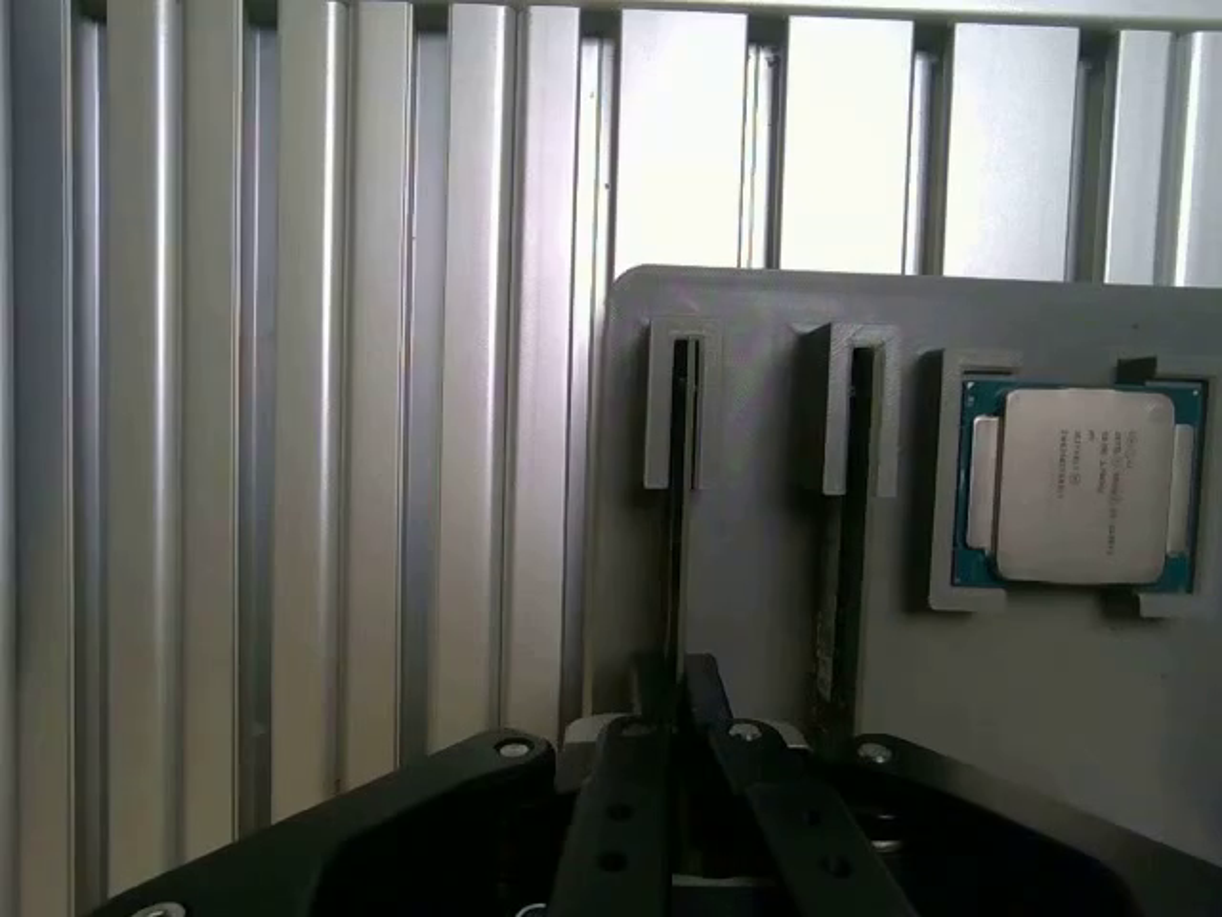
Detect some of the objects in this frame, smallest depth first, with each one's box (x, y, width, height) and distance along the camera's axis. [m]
1. silver CPU processor: [968, 388, 212, 197]; 0.159 m
2. gray plastic tray: [584, 267, 638, 597]; 0.171 m

